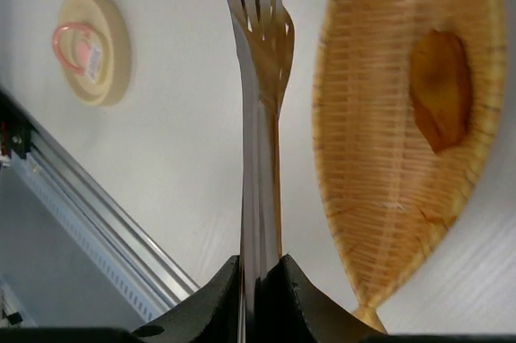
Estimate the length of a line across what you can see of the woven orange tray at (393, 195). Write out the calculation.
Actual size ≈ 10.0 cm
Edge pixels: (316, 164), (484, 164)
Size in pixels = 484 − 316 = 168 px
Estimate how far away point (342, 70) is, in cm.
22.6
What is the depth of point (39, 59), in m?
0.48
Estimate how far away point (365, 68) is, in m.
0.23
